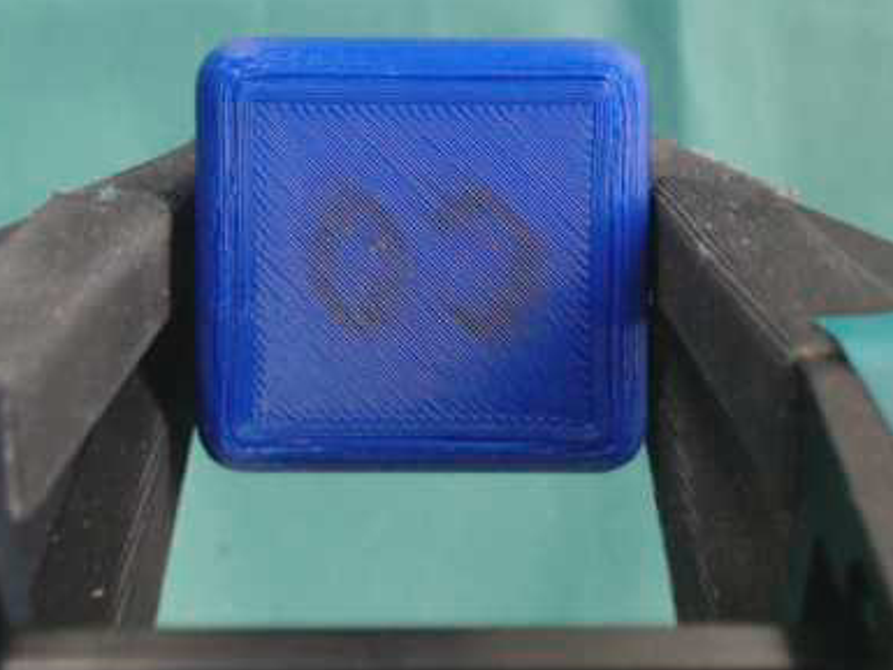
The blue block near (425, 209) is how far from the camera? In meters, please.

about 0.137 meters

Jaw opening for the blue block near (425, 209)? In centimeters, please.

about 4.1 centimeters

